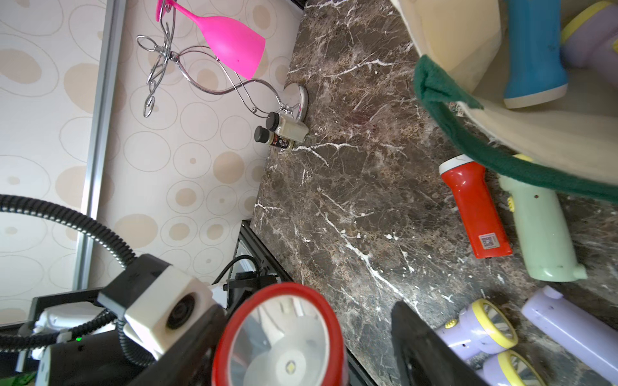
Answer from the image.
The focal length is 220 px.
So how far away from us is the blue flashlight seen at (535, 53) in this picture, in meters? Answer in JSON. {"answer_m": 0.215}
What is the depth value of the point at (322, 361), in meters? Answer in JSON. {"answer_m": 0.071}
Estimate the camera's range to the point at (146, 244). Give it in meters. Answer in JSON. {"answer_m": 0.655}
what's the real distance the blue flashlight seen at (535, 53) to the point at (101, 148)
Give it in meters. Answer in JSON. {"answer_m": 0.780}
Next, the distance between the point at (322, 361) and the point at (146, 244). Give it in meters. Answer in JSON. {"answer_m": 0.771}
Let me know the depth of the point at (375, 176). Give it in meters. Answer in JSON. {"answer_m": 0.403}
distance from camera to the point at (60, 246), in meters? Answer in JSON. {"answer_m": 0.544}
